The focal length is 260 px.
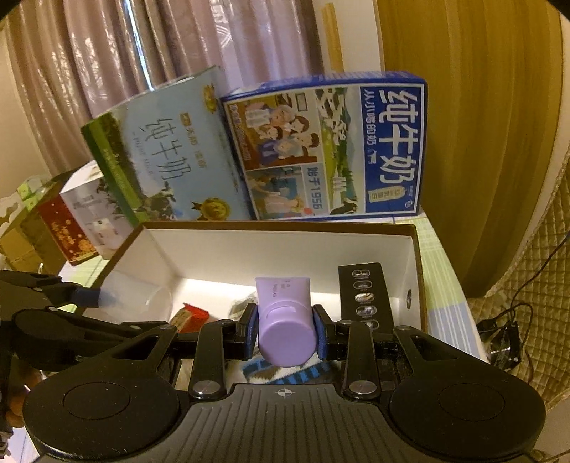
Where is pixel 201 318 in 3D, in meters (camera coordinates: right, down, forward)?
(-0.103, 0.089, 0.312)

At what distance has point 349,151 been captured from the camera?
348 mm

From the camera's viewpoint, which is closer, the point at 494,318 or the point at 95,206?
the point at 95,206

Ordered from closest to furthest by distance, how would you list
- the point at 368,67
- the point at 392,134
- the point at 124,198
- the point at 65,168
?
the point at 392,134, the point at 124,198, the point at 368,67, the point at 65,168

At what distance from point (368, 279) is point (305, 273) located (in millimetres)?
88

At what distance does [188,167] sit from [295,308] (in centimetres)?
29.3

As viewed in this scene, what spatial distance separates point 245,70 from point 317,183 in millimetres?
913

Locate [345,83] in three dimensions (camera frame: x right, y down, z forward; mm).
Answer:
(76, -205, 283)

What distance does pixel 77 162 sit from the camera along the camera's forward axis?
124.5 cm

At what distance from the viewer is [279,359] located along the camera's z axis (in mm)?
113

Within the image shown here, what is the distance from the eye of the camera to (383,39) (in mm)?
299

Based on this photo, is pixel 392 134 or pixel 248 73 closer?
pixel 392 134

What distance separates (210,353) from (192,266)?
1.023 feet

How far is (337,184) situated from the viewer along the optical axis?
1.272 ft

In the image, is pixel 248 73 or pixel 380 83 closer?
pixel 380 83

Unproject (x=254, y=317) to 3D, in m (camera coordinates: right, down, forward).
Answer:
(-0.014, 0.033, 0.121)

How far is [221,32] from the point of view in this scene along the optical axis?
0.83 meters

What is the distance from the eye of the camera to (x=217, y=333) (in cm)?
8.6

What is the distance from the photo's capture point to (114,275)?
0.699 ft

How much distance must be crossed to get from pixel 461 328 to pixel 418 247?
14.1cm

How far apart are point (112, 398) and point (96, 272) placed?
53.6 cm

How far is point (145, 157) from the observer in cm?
32.1

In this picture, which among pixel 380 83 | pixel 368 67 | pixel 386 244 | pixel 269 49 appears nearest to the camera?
pixel 386 244
